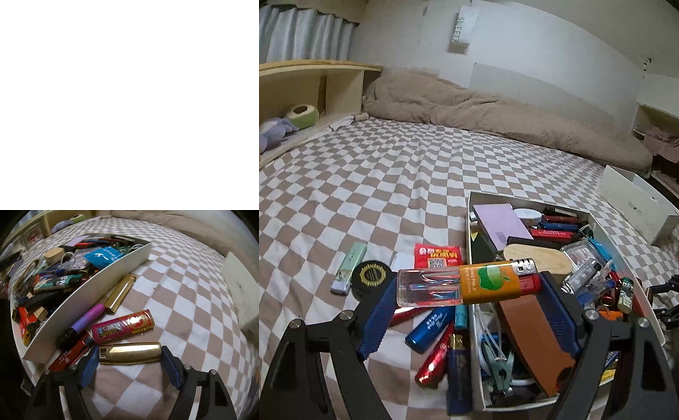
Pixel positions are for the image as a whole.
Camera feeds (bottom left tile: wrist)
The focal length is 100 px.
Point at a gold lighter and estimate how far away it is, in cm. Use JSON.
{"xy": [130, 353], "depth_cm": 10.4}
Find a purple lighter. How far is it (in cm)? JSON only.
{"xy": [86, 320], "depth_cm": 11.9}
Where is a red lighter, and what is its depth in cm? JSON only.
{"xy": [71, 355], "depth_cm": 9.9}
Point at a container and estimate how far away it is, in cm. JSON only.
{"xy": [90, 290], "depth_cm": 11.6}
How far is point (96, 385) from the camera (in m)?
0.092
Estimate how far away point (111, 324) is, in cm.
11.7
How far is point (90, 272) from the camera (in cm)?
14.3
